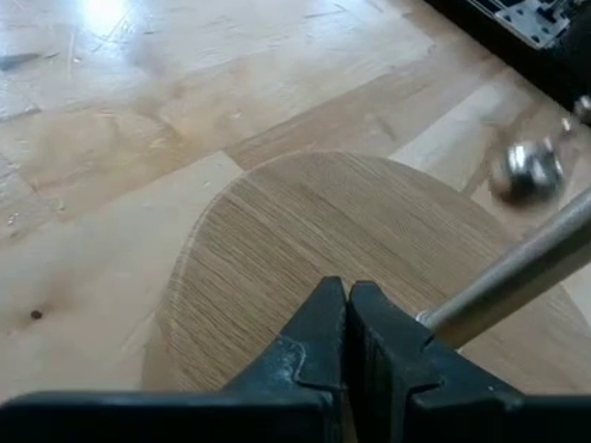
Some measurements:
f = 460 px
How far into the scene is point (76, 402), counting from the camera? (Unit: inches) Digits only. 1.4
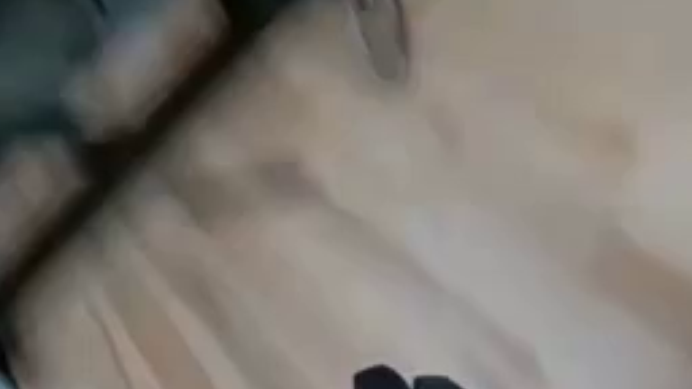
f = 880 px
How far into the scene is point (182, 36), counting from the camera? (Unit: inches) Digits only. 31.2
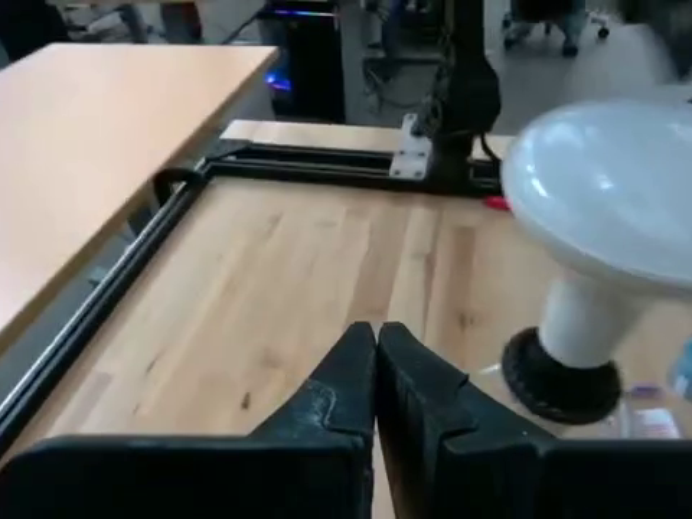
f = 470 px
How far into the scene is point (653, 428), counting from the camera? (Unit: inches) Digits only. 15.9
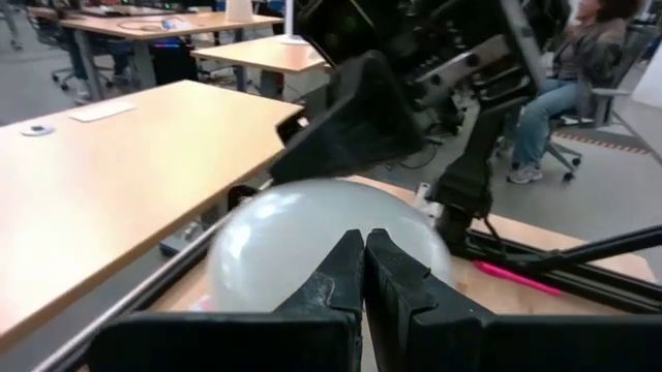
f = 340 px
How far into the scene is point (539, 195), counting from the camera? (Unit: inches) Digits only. 86.4
